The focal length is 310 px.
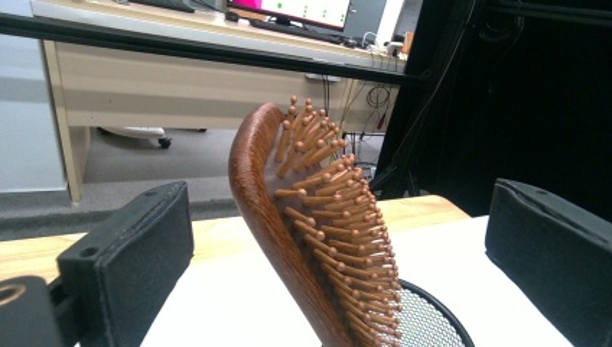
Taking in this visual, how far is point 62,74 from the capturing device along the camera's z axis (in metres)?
1.019

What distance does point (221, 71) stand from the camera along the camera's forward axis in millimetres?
1230

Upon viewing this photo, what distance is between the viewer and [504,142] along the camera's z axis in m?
1.276

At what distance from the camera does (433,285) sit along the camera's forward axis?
36.5 centimetres

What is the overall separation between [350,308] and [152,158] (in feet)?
5.571

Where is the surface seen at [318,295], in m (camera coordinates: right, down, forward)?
(0.005, 0.044, 0.113)

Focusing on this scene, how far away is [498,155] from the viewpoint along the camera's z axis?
129.8cm

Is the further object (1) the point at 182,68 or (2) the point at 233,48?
(1) the point at 182,68

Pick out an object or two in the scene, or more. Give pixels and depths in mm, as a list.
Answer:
- brush (318, 217): 113 mm

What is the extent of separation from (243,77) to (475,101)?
100.7 centimetres

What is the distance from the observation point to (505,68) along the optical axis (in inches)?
49.31

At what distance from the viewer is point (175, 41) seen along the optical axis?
863 millimetres

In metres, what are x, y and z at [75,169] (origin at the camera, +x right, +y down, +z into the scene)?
(-0.887, -0.012, 1.197)

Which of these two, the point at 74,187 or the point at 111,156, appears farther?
the point at 111,156

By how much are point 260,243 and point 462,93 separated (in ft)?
4.783

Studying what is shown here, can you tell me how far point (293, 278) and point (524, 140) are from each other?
55.08 inches

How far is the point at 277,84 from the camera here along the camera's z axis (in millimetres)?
1360

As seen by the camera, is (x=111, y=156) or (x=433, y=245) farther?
(x=111, y=156)
